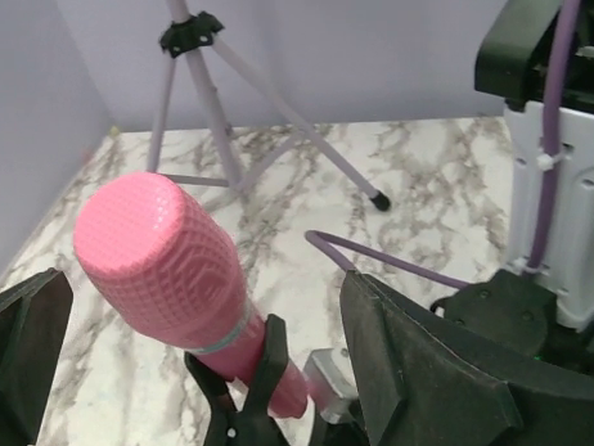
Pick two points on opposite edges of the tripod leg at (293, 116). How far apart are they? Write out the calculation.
Physical span ≈ 29.7 cm
Edge pixels: (215, 42), (388, 207)
Span in the image = sqrt((388 - 215)^2 + (207 - 42)^2) = 239 px
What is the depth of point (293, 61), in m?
0.800
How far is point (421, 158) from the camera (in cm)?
70.6
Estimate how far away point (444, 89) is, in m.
0.754
